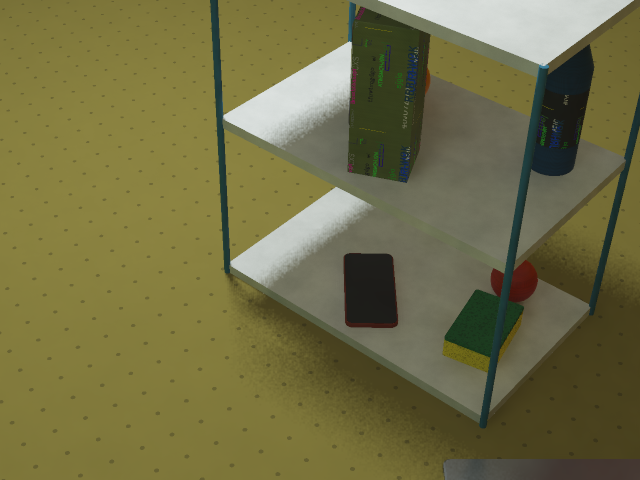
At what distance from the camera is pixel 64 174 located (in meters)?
1.746

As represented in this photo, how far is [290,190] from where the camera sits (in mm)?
1723

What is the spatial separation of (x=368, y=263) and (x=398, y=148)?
1.042 ft

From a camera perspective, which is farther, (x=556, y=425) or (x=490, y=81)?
(x=490, y=81)

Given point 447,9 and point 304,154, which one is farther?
point 304,154

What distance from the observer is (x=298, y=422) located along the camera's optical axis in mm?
1354

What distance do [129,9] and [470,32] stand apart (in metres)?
1.252

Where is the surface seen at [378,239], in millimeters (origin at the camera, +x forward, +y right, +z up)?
(1610, 87, 1)

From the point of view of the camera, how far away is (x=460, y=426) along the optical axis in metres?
1.353

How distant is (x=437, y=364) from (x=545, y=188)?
0.279m

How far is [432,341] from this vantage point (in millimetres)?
1447

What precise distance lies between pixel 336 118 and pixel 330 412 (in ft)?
1.236

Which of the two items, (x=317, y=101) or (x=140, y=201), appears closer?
(x=317, y=101)

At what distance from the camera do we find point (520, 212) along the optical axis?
3.717 feet

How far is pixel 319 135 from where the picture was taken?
137.4 centimetres

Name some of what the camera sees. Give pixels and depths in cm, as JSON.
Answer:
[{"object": "box", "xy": [386, 96], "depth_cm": 123.2}]

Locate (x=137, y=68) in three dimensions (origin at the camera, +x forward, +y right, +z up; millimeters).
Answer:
(2003, -337, 317)

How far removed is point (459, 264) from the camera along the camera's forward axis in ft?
5.149
